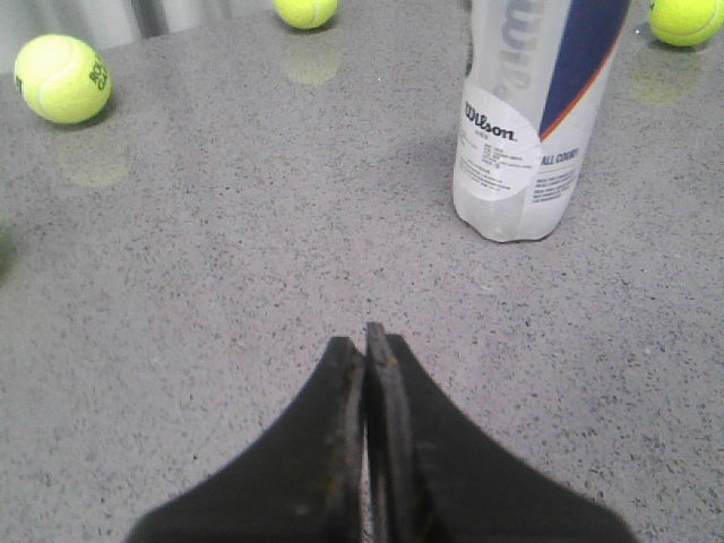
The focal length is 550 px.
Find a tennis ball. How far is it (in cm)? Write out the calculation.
Pixel: (63, 84)
Edges: (31, 108), (90, 49)
Apparent size = sqrt((90 - 31)**2 + (108 - 49)**2) = 83 px
Physical size ~ 6.4 cm
Distance = focal length * physical size / apparent size = 550 * 6.4 / 83 = 42.4 cm
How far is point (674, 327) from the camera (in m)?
0.297
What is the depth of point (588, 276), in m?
0.323
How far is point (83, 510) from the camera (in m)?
0.241
